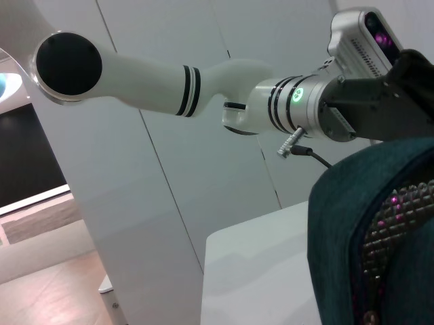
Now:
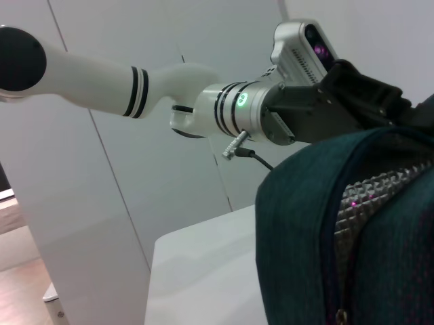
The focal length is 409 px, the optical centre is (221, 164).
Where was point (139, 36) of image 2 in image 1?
[186, 33]
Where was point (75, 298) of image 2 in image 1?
[129, 290]
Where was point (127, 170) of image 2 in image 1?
[176, 167]
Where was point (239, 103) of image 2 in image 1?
[295, 99]
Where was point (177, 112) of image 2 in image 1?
[229, 109]
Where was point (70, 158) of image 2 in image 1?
[122, 156]
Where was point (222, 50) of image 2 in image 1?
[270, 44]
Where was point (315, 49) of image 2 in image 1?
[376, 38]
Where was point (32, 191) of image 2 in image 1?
[88, 187]
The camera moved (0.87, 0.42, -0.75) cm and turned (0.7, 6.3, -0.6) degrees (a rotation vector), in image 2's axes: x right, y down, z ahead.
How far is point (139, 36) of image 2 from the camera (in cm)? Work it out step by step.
Match in image 1: (186, 33)
Lens distortion: small
Corrected for the turn = (186, 33) rotated by (-0.7, -6.3, 0.6) degrees = (142, 36)
Shift in x = 142 - 139 = 3 px, too small to triangulate
Depth by eye ≈ 140.9 cm
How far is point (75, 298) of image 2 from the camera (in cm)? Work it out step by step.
Match in image 1: (129, 290)
Lens distortion: small
Corrected for the turn = (129, 290) rotated by (-0.7, -6.3, 0.6) degrees = (78, 298)
Shift in x = 78 - 75 = 3 px, too small to triangulate
Depth by eye ≈ 159.9 cm
